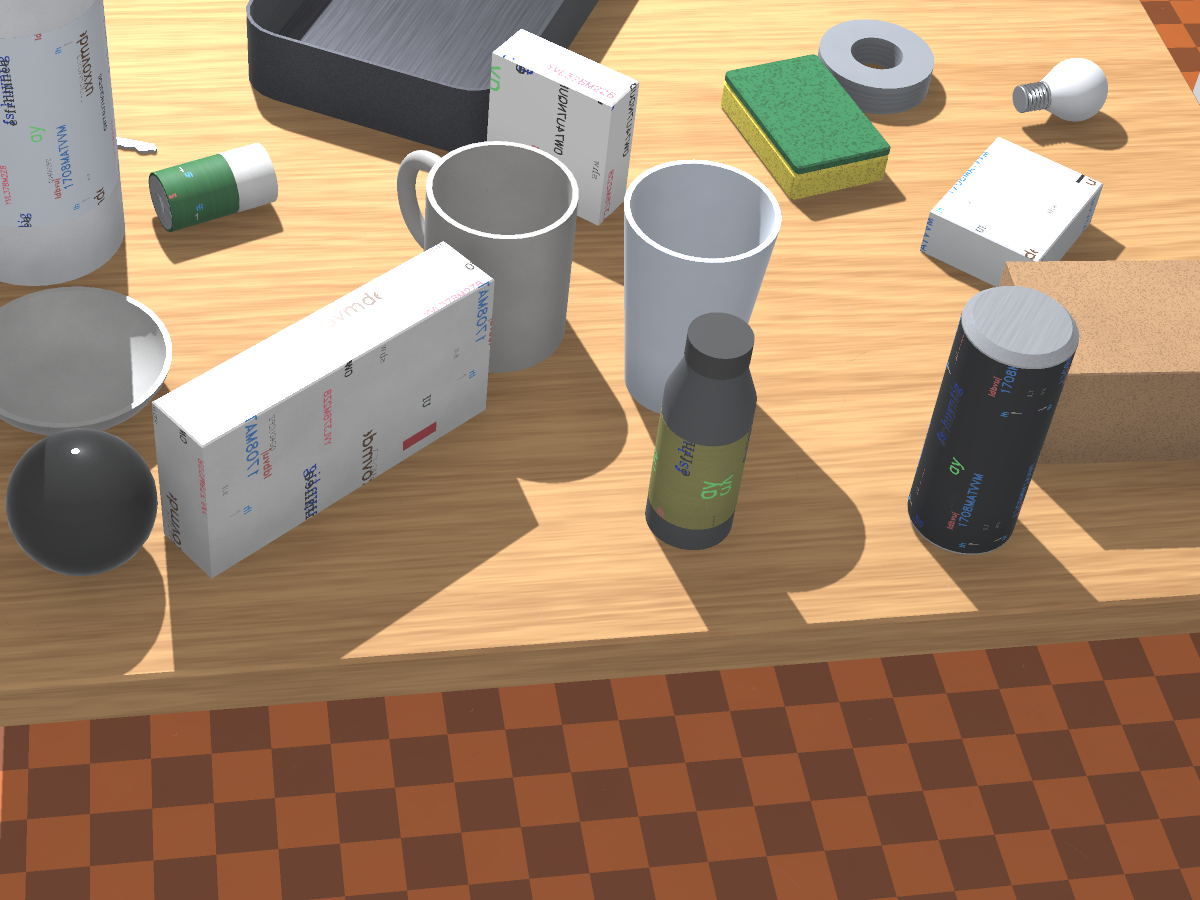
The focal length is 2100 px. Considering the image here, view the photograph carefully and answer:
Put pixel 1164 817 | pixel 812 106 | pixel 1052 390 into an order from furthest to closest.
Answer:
pixel 1164 817 → pixel 812 106 → pixel 1052 390

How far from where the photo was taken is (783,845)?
1.661 metres

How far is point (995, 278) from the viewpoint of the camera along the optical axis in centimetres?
115.3

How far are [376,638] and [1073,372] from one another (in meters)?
0.359

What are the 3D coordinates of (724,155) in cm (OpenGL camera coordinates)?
(7.2, 17.0, -121.7)

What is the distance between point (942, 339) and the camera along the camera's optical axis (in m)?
1.124

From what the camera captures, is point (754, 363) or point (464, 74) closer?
point (754, 363)

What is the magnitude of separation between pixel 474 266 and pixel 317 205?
0.621ft

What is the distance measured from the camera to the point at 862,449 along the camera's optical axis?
1062 mm

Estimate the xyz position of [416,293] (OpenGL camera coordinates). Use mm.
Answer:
(-86, 73, -982)

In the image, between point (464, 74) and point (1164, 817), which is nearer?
point (464, 74)

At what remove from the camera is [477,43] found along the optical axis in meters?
1.265

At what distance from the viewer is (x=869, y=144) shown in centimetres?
119.4

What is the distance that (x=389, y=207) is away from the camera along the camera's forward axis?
1159 mm

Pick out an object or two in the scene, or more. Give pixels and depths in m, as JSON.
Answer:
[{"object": "mug", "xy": [502, 206], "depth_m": 1.090}, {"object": "bulb", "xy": [1065, 91], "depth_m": 1.243}]

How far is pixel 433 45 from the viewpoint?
1.260m

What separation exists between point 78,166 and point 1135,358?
0.532 meters

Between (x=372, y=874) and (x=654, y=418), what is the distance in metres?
0.675
